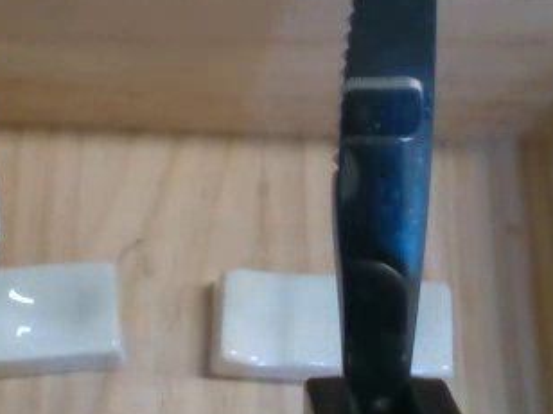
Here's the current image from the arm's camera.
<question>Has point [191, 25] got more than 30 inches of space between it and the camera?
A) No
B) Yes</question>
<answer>A)</answer>
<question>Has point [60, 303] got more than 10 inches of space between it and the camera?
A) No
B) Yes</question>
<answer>B)</answer>
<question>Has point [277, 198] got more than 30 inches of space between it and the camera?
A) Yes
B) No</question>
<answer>B)</answer>
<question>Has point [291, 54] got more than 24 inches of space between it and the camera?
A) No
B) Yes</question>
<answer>A)</answer>
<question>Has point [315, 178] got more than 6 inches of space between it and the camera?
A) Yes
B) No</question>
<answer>A)</answer>
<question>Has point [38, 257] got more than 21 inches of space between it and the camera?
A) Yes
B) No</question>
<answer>B)</answer>
